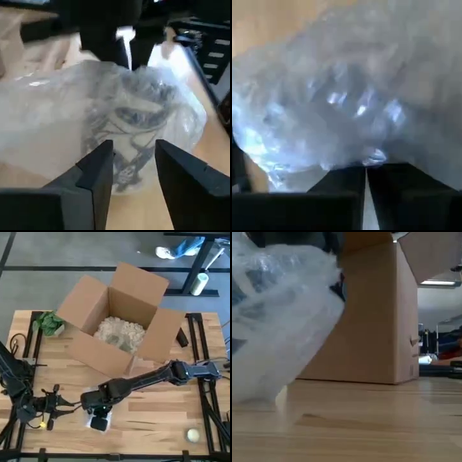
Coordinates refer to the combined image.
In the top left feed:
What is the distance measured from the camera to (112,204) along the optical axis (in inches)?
8.54

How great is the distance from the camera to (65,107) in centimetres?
18.6

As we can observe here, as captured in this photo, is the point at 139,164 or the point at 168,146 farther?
the point at 139,164

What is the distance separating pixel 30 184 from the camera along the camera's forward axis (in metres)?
0.22

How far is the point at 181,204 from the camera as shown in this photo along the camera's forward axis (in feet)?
0.23

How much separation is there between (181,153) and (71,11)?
100mm

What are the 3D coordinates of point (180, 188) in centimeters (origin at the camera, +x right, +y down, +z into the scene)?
(2.3, 2.6, 7.2)

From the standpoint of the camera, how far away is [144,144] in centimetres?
17.1

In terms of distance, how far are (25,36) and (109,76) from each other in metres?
0.09

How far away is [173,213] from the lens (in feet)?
0.27

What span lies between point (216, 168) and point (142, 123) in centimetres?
16.1

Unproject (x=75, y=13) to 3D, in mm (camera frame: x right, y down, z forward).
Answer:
(-24, -60, 122)

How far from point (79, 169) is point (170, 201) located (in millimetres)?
40

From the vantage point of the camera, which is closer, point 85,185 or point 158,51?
point 85,185

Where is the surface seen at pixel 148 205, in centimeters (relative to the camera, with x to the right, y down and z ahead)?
(3.5, 9.7, 22.1)

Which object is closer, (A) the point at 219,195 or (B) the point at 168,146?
(A) the point at 219,195

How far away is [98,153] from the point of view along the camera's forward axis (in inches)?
3.53

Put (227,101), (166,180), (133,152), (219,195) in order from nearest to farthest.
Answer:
1. (219,195)
2. (166,180)
3. (133,152)
4. (227,101)

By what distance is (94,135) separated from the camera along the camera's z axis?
0.18 metres

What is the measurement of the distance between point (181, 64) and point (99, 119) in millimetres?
373

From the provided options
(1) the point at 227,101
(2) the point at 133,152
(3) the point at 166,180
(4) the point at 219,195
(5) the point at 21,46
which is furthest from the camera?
(5) the point at 21,46

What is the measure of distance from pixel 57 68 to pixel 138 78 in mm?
266

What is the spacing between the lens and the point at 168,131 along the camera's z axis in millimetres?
174
